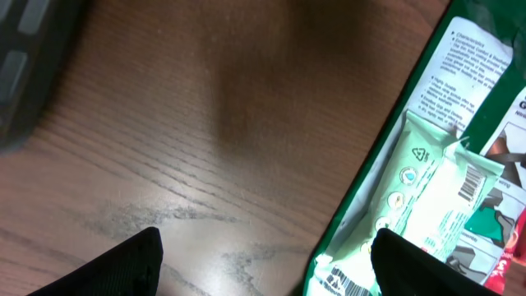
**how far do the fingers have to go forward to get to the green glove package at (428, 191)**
About 0.080 m

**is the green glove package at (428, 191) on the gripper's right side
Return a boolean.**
True

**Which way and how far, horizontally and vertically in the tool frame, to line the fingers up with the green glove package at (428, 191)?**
Right by 0.113 m, down by 0.035 m

